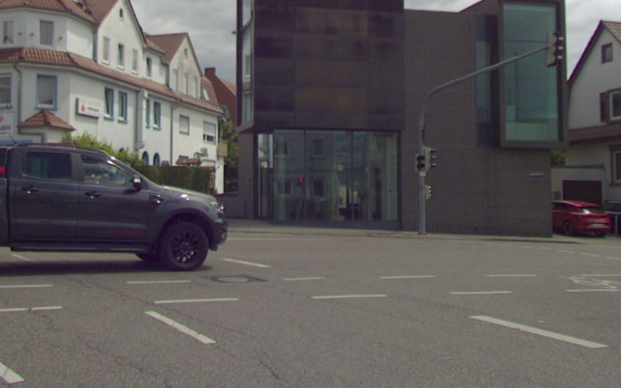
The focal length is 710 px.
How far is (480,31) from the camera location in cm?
2985

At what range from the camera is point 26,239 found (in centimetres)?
954

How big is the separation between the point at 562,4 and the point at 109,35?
78.9 feet

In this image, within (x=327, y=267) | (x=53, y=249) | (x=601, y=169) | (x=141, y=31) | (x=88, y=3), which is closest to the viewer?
(x=53, y=249)

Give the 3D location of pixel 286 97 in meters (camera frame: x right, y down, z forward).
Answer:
(-0.97, -3.56, 26.91)

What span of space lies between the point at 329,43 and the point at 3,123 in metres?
17.8

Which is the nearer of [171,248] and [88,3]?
[171,248]

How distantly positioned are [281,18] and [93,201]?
18.2m

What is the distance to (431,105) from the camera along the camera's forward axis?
29.2 meters

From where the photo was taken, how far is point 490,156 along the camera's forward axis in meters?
29.9

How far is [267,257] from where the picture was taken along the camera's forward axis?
1400 cm

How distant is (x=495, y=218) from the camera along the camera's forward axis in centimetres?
2986

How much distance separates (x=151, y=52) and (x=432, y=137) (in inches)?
916

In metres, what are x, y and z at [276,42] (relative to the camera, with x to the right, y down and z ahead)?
(-1.31, -5.60, 26.76)

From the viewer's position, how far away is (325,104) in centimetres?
2739

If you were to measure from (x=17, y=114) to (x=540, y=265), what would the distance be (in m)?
27.8

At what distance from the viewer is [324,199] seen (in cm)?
5978

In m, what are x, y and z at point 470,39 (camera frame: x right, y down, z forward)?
(6.44, -6.18, 29.64)

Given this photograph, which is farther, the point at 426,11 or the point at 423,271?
the point at 426,11

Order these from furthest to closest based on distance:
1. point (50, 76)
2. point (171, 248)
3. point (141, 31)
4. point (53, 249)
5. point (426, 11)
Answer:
point (141, 31), point (50, 76), point (426, 11), point (171, 248), point (53, 249)

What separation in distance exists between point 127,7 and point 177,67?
26.4ft

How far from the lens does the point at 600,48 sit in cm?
3797

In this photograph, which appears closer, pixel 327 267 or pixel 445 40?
pixel 327 267
